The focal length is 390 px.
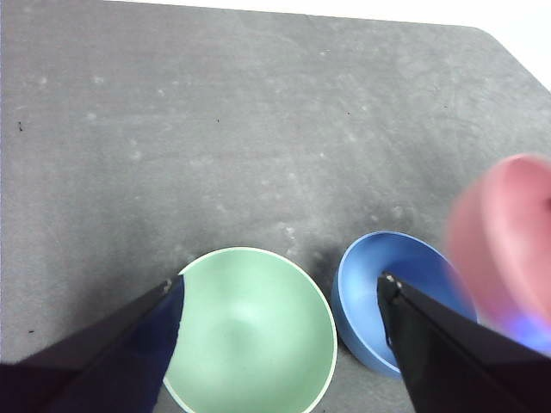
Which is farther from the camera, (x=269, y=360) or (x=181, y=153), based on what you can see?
(x=181, y=153)

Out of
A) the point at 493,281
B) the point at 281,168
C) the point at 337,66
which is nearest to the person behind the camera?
the point at 493,281

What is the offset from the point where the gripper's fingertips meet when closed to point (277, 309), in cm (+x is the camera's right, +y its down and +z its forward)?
(-0.4, 7.2, 24.4)

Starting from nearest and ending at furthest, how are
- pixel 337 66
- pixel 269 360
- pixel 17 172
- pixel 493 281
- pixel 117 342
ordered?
1. pixel 117 342
2. pixel 493 281
3. pixel 269 360
4. pixel 17 172
5. pixel 337 66

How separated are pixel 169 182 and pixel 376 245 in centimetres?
25.1

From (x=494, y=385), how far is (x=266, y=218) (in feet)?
1.330

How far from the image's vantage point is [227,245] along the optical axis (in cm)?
43.7

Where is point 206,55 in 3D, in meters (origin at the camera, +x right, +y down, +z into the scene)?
(-0.123, -0.246, 0.635)

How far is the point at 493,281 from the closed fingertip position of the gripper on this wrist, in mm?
237

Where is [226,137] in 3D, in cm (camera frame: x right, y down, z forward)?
(-7.7, -9.7, 53.9)

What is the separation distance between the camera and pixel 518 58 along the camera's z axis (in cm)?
98.9

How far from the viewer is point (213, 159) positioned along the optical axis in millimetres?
507

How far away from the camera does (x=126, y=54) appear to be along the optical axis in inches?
22.88

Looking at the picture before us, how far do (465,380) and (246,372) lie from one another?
0.979 ft

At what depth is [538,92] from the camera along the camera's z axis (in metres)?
0.895

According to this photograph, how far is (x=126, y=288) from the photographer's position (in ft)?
1.240

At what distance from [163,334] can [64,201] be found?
0.362m

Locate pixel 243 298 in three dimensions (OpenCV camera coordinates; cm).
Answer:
(-3.8, 9.0, 38.3)

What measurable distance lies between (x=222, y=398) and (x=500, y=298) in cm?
23.2

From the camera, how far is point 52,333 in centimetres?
33.8

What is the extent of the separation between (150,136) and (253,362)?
307mm

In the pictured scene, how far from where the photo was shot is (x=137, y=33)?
2.034ft

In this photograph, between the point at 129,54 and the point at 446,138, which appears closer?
the point at 129,54

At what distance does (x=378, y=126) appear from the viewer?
25.61 inches

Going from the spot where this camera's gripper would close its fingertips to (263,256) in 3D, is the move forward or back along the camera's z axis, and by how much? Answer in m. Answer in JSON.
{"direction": "forward", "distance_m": 0.228}

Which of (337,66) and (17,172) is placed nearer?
(17,172)

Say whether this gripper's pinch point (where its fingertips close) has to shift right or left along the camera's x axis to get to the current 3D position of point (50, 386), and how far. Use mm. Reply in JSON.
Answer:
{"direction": "left", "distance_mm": 40}
